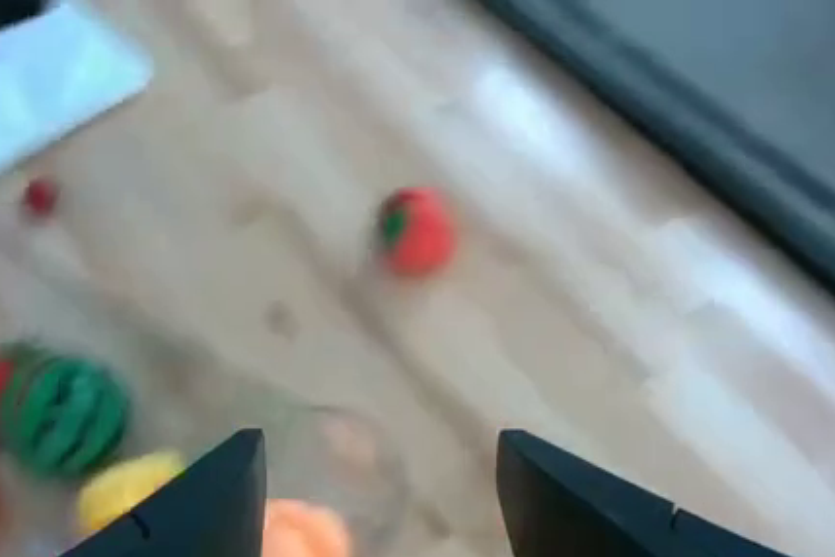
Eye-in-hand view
side-to-side offset of the peach fruit at (300,556) from fingertips
In centimetres, please.
Answer: 3 to the left
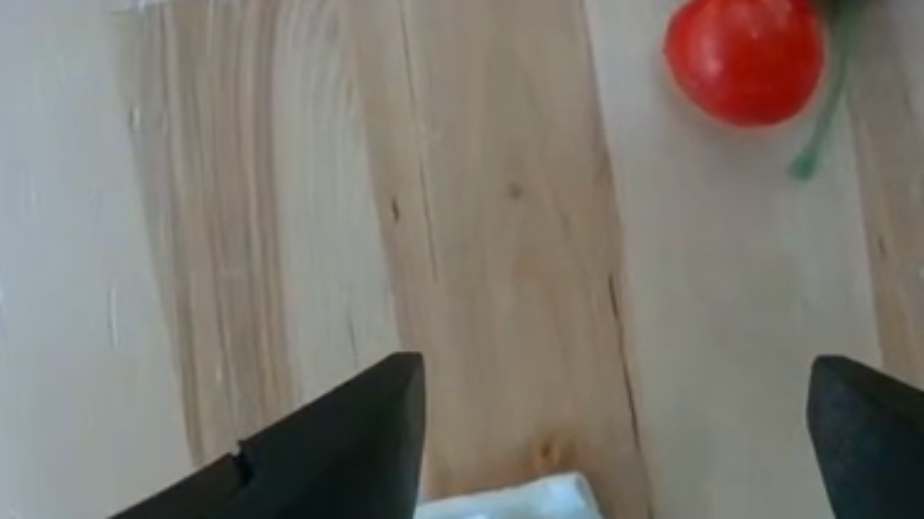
side-to-side offset of the red cherry at (743,45) from fingertips
In centimetres, please.
Answer: 2 to the right
